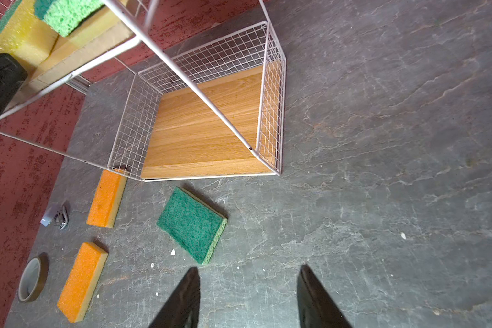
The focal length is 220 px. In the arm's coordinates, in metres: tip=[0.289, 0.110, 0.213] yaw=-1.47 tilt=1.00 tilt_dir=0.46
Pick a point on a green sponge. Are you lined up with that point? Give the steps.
Green sponge: at (189, 220)
Going straight down, the gripper lands at: (326, 271)
Offset right in the image ≈ -0.192 m
Offset up in the image ≈ 0.069 m
Image right, in the arm's axes = (cos(yaw), sin(yaw)) = (cos(-1.47), sin(-1.47)) = (0.101, -0.995)
Image up, in the arm's axes = (-sin(yaw), cos(yaw)) = (0.995, 0.101)
Move = offset right × image right + offset up × image up = -0.192 × (0.101, -0.995) + 0.069 × (0.995, 0.101) = (0.049, 0.198) m
New position = tip + move = (0.289, 0.110) + (0.049, 0.198) = (0.338, 0.308) m
Distance to move = √(0.049² + 0.198²) = 0.204 m
Lined up (within 0.02 m)? 0.204 ≥ 0.02, so no
